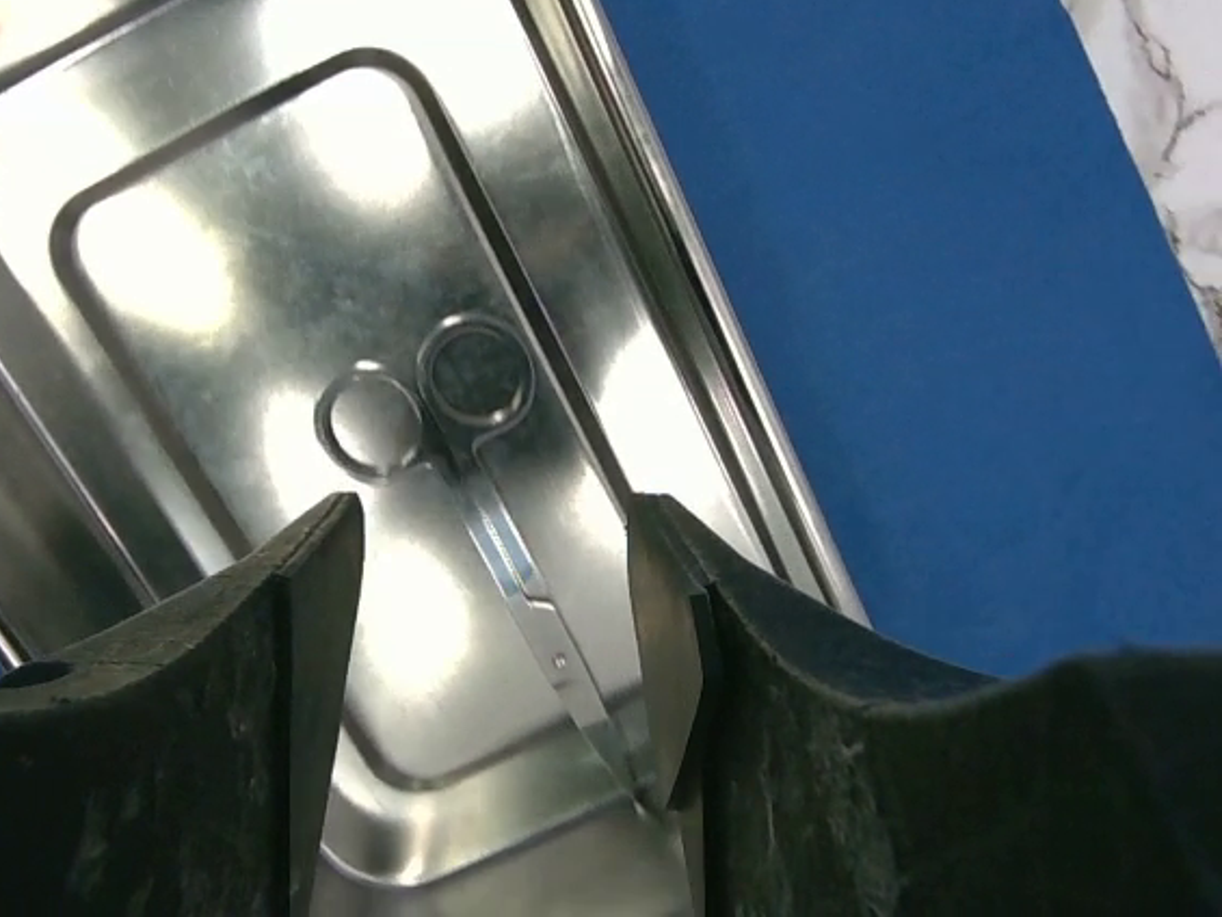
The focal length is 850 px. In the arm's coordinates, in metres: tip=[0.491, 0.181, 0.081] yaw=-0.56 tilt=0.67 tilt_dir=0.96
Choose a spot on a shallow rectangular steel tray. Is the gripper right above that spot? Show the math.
Shallow rectangular steel tray: pixel (258, 193)
Where the gripper would land: (492, 427)
Error right in the picture ≈ -0.052 m
Error up in the picture ≈ 0.055 m
Picture right, in the arm's axes = (cos(yaw), sin(yaw)) = (cos(-0.56), sin(-0.56)) = (0.847, -0.531)
Picture up, in the arm's axes = (-sin(yaw), cos(yaw)) = (0.531, 0.847)
Move = error right × picture right + error up × picture up = -0.052 × (0.847, -0.531) + 0.055 × (0.531, 0.847) = (-0.015, 0.074) m
Target = tip + move = (0.491, 0.181) + (-0.015, 0.074) = (0.476, 0.255) m
Length of the move = √((-0.015)² + 0.074²) = 0.076 m
Lined up (within 0.02 m)? 0.076 ≥ 0.02, so no
